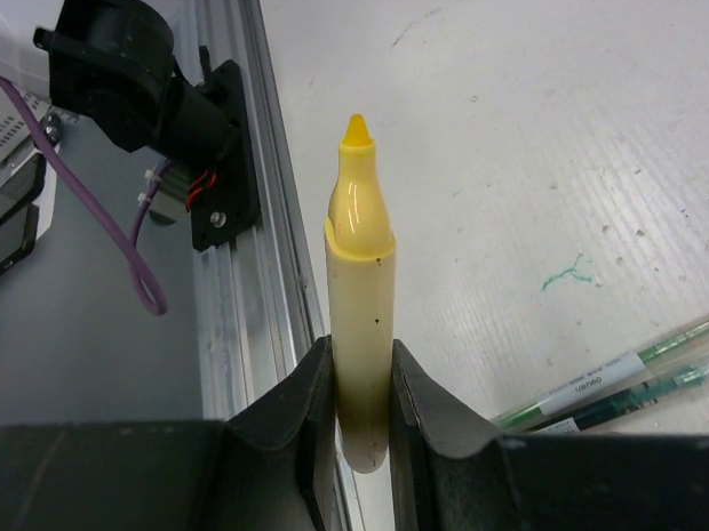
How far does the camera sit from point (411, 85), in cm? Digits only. 32.4
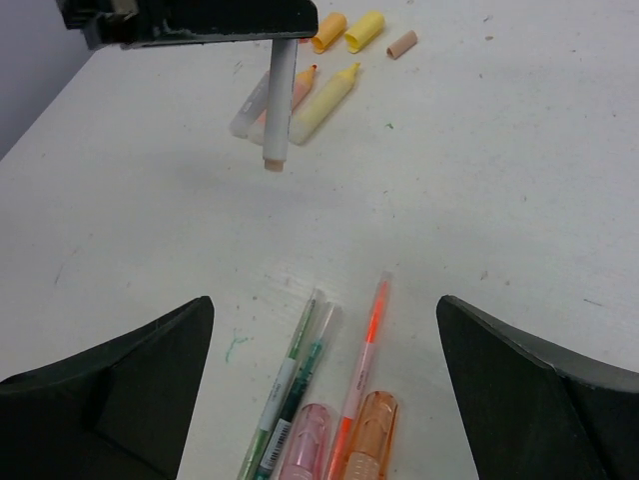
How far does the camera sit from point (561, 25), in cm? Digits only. 33.5
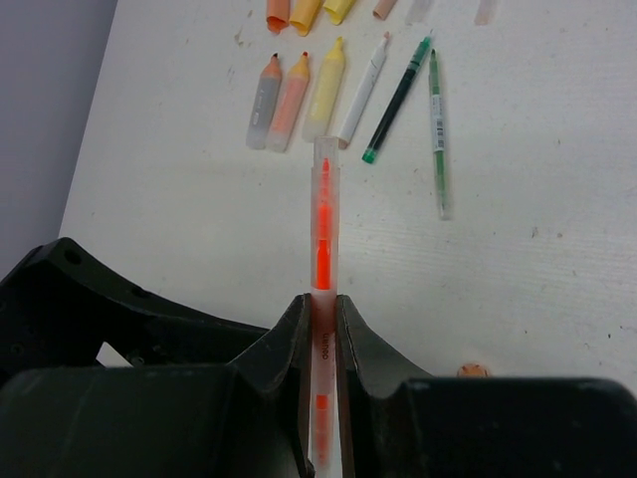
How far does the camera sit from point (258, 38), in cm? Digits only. 43.8
